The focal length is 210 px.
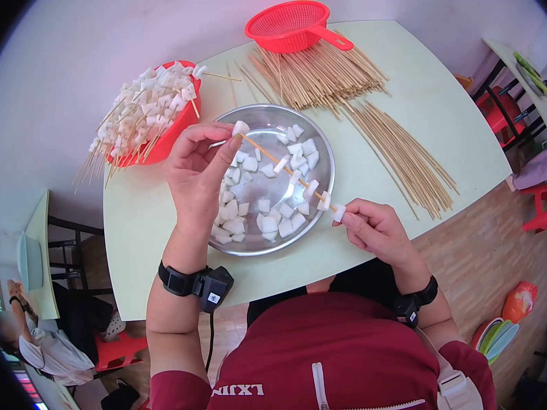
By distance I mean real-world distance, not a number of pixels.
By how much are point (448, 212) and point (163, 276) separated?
0.456 m

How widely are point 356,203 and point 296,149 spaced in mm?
142

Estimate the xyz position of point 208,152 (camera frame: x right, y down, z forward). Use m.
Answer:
(-0.081, -0.064, 0.245)

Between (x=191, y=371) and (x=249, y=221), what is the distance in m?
0.251

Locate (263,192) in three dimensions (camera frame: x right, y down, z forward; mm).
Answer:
(-17, -20, 338)

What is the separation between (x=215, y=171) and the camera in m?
0.203

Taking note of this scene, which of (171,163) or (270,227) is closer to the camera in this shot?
(171,163)

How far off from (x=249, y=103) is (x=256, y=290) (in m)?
0.347

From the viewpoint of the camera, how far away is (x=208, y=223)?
228mm

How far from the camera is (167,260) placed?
234 mm

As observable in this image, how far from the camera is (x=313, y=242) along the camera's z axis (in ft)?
1.001

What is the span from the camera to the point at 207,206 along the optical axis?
0.212m

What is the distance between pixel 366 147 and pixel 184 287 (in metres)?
0.353

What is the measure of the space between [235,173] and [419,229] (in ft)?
1.054

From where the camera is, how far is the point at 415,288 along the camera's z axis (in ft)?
0.796

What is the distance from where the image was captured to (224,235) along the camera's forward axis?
0.309 meters

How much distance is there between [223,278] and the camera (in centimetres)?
24.6

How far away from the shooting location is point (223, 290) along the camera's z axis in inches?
9.56

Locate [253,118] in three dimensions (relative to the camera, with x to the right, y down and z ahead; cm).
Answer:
(-3.6, -15.2, 34.7)
